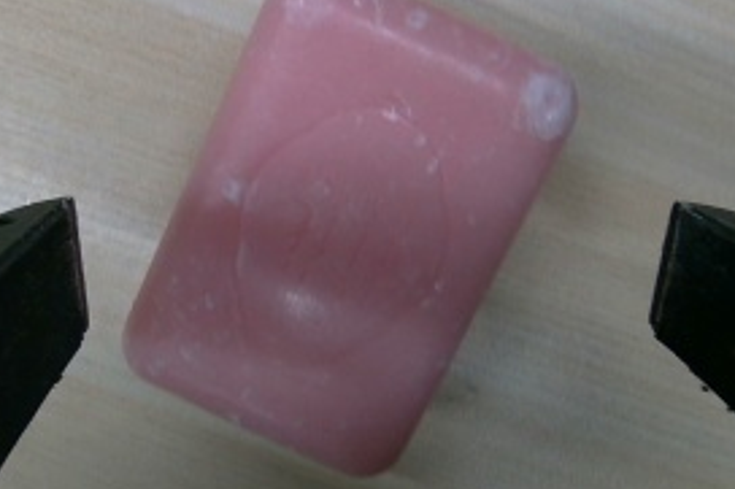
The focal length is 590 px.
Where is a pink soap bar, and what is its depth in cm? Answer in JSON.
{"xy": [349, 214], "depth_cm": 9.3}
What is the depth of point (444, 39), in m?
0.09
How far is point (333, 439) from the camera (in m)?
0.10
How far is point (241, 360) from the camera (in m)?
0.10
